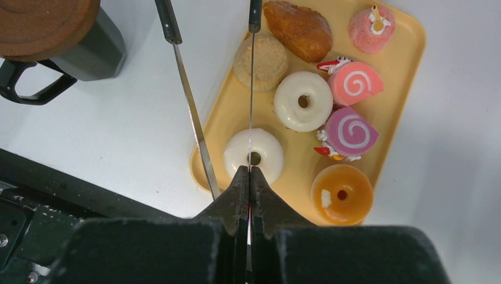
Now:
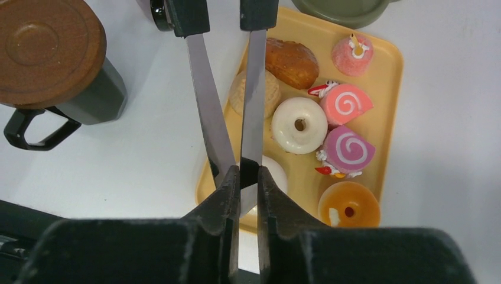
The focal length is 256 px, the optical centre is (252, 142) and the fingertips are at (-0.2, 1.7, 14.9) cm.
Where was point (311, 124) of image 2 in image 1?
[316, 102]
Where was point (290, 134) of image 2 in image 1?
[293, 111]
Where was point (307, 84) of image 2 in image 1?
[317, 57]
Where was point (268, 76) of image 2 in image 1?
[276, 46]
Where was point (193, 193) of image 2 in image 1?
[188, 160]
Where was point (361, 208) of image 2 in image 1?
[355, 192]
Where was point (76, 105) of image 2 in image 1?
[70, 60]
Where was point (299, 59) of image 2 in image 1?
[312, 29]
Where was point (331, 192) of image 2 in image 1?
[326, 174]
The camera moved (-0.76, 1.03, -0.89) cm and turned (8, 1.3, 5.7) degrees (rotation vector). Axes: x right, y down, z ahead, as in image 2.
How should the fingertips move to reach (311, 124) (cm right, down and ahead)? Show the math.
In image 1: (316, 102)
Lens distortion: small
With the camera's turn undone = (316, 102) rotated by (-8, -1.3, -5.7) degrees = (307, 132)
Parallax in y = 132 - 124 = 8 px, too small to triangulate
Depth: about 30.5 cm
Right of the camera = (x - centre x) * depth / focal length = (311 - 252) * 30.5 / 256 = 7.0 cm
Down from the camera = (y - centre y) * depth / focal length = (124 - 142) * 30.5 / 256 = -2.1 cm
Offset = (right, down, depth) - fingertips = (7.0, -2.1, 30.5) - (-0.2, 1.7, 14.9) = (7.2, -3.8, 15.6) cm
Would the fingertips close on that exact spot? no
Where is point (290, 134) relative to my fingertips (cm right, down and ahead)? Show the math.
In image 1: (293, 111)
Lens distortion: small
With the camera's turn undone = (293, 111) rotated by (-8, -1.3, -5.7) degrees = (285, 143)
Parallax in y = 143 - 134 = 9 px, too small to triangulate
Depth: about 29.9 cm
Right of the camera = (x - centre x) * depth / focal length = (290 - 252) * 29.9 / 256 = 4.4 cm
Down from the camera = (y - centre y) * depth / focal length = (134 - 142) * 29.9 / 256 = -0.9 cm
Offset = (right, down, depth) - fingertips = (4.4, -0.9, 29.9) - (-0.2, 1.7, 14.9) = (4.6, -2.6, 15.0) cm
Would the fingertips close on that exact spot? no
